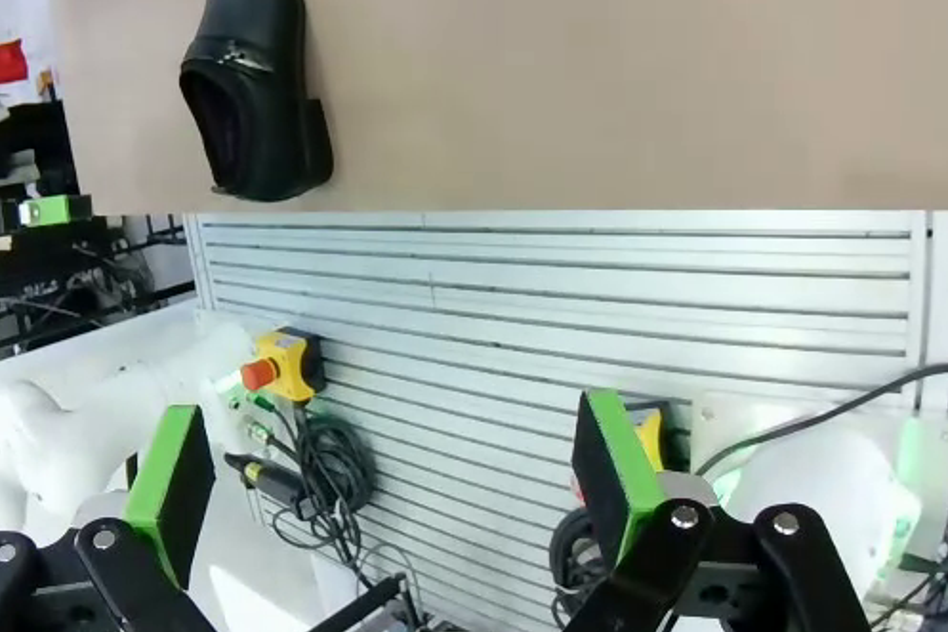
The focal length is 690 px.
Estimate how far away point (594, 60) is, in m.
0.402
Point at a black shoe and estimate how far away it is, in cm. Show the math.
Location: (243, 67)
Endpoints: (182, 66), (304, 43)
Size in pixels = √((304 - 182)² + (66 - 43)²) = 124 px
True size ≈ 10.4 cm
Distance from the camera = focal length × true size / size in pixels = 690 × 10.4 / 124 = 57.9 cm
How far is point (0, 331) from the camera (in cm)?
331.7
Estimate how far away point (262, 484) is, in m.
1.066
